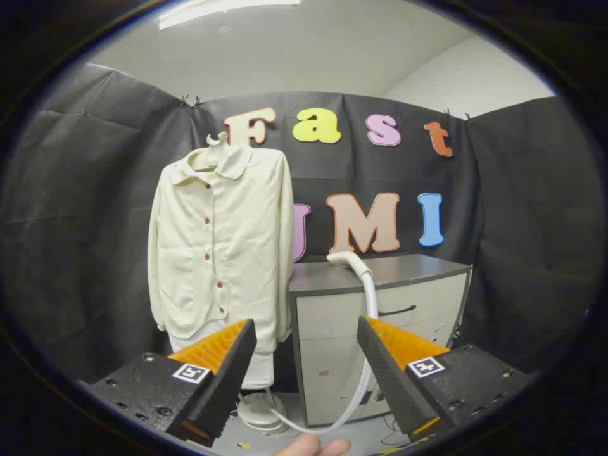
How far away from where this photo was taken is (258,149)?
20.37 inches

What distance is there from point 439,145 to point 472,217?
0.487m

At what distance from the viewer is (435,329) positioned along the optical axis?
1.388ft

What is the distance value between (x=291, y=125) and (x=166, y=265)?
0.853 metres

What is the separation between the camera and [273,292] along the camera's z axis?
44.6 centimetres

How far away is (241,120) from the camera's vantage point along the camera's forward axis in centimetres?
86.5

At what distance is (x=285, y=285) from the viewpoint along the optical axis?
47.5 cm

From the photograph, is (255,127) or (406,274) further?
(255,127)

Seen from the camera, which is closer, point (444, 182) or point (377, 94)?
point (444, 182)

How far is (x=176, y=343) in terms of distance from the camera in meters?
0.416

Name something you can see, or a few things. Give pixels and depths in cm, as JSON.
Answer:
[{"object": "dark handle", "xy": [398, 311], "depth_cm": 41.1}, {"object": "grey cabinet", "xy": [405, 269], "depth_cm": 52.4}, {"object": "cream button-up shirt", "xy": [220, 244], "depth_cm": 46.2}]

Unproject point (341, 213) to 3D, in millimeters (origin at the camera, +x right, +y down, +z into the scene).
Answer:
(155, -69, 848)

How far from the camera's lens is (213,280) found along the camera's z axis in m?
0.448

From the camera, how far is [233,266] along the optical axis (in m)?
0.455

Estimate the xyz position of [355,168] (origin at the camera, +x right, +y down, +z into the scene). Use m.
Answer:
(0.229, -0.305, 0.858)

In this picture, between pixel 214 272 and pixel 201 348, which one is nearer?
pixel 201 348

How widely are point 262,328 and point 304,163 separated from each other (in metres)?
0.745

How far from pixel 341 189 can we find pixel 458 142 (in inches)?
33.31
